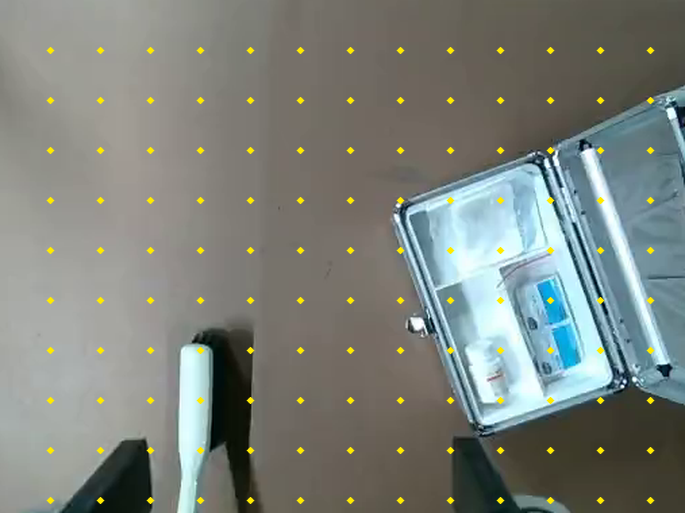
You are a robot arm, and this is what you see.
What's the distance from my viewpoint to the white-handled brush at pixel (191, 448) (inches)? 23.6
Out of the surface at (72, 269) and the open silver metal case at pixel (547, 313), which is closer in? open silver metal case at pixel (547, 313)
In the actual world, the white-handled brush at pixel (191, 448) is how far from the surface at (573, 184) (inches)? 20.0
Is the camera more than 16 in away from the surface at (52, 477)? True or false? True.
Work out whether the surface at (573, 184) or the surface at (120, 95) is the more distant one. surface at (120, 95)
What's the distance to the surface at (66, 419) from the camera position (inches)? 26.2
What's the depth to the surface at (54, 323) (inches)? 26.1
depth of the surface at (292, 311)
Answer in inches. 25.4
